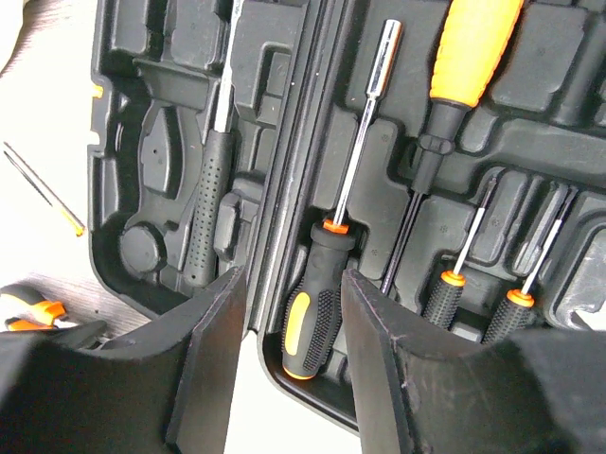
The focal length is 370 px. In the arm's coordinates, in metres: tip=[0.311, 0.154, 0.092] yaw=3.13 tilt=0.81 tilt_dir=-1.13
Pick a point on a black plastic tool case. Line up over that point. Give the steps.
Black plastic tool case: pixel (304, 52)
Where the gripper would land: (334, 250)
Offset right in the image ~ -0.014 m
Offset up in the image ~ 0.098 m
Image right, in the arm's axes = (cos(yaw), sin(yaw)) = (cos(3.13), sin(3.13)) = (-1.000, 0.012)
Image up, in the arm's axes = (-sin(yaw), cos(yaw)) = (-0.012, -1.000)
Move = offset right * image right + offset up * image up = -0.014 * (-1.000, 0.012) + 0.098 * (-0.012, -1.000) = (0.013, -0.098) m
Target = tip + move = (0.311, 0.154) + (0.013, -0.098) = (0.324, 0.056) m
Length of the move = sqrt(0.013**2 + (-0.098)**2) = 0.099 m
Already lined up (within 0.02 m)? 0.099 >= 0.02, so no
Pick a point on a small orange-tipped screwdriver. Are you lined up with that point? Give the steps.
Small orange-tipped screwdriver: pixel (440, 309)
Where the gripper would land: (334, 250)
Offset right in the image ~ 0.053 m
Offset up in the image ~ -0.025 m
Image right, in the arm's axes = (cos(yaw), sin(yaw)) = (cos(3.13), sin(3.13)) = (-1.000, 0.012)
Image up, in the arm's axes = (-sin(yaw), cos(yaw)) = (-0.012, -1.000)
Move = offset right * image right + offset up * image up = 0.053 * (-1.000, 0.012) + (-0.025) * (-0.012, -1.000) = (-0.053, 0.026) m
Target = tip + move = (0.311, 0.154) + (-0.053, 0.026) = (0.258, 0.180) m
Length of the move = sqrt((-0.053)**2 + 0.026**2) = 0.059 m
Lined up (within 0.02 m)? 0.059 >= 0.02, so no
